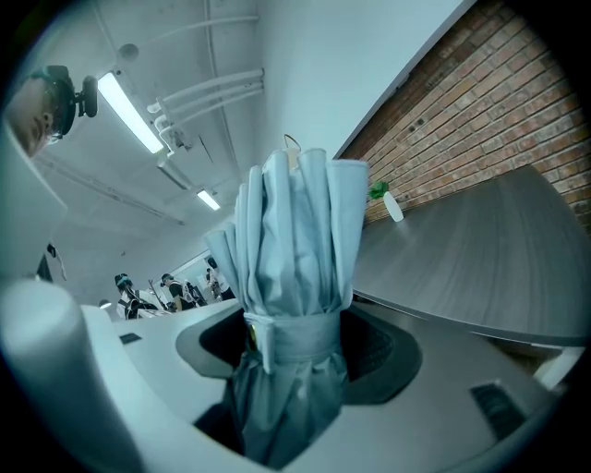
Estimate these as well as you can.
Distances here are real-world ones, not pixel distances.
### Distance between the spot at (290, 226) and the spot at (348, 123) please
1.125 m

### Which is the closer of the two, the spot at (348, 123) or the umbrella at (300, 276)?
the umbrella at (300, 276)

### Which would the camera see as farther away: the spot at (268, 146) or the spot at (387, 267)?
the spot at (268, 146)

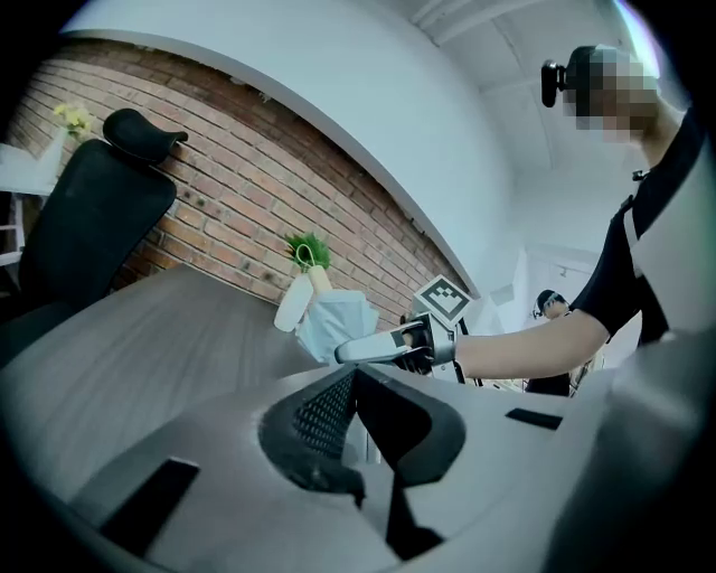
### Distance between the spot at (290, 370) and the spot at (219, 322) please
0.200 m

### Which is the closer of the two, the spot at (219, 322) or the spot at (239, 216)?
the spot at (219, 322)

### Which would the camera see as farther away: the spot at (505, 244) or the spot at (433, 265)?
the spot at (505, 244)

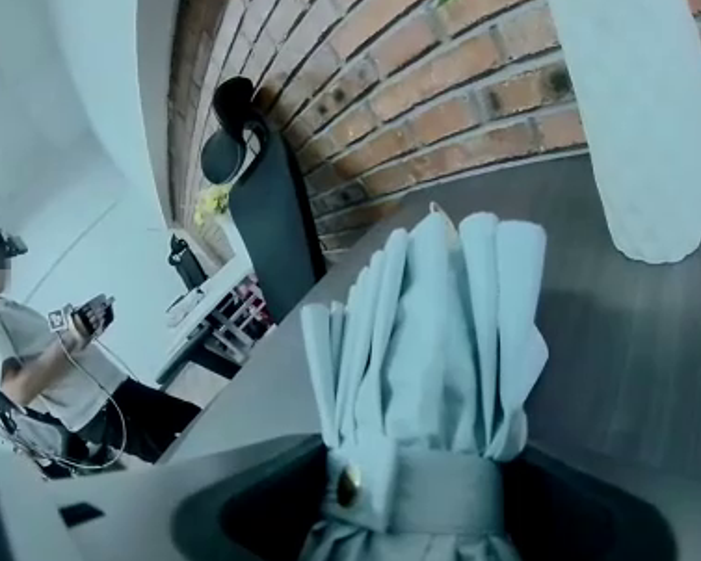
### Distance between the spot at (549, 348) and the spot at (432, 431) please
0.114 m

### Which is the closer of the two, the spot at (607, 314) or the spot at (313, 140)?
the spot at (607, 314)

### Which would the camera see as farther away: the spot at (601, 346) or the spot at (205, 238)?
the spot at (205, 238)

